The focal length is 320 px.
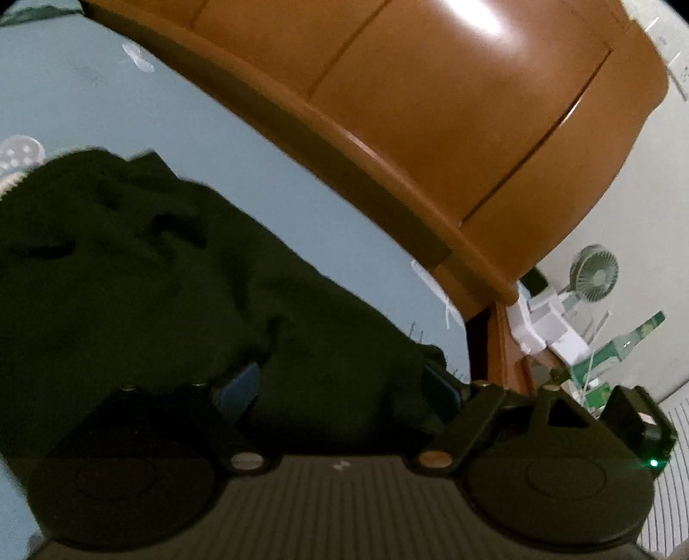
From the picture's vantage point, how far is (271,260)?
7.63 inches

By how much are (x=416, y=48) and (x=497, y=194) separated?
0.657 ft

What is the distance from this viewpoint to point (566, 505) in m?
0.04

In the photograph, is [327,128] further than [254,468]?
Yes

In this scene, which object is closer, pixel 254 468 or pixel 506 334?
pixel 254 468

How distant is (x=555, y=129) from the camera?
10.93 inches

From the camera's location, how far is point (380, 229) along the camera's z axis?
39.8 cm

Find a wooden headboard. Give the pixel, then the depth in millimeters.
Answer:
(430, 99), 308 millimeters

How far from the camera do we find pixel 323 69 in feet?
1.05

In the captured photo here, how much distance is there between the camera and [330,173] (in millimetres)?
381

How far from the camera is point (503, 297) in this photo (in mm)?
376

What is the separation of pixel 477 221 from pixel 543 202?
0.295 ft

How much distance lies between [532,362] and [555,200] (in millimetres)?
222

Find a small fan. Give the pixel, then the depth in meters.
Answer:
(594, 273), 0.413 meters

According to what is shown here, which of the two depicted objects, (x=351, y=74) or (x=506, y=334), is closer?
(x=351, y=74)

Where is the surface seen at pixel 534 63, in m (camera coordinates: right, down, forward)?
(0.229, -0.266, 0.252)

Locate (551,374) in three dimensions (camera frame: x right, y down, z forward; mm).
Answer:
(336, 136, 412)

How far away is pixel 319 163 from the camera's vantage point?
37.7 centimetres

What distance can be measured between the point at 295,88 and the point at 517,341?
0.45 m
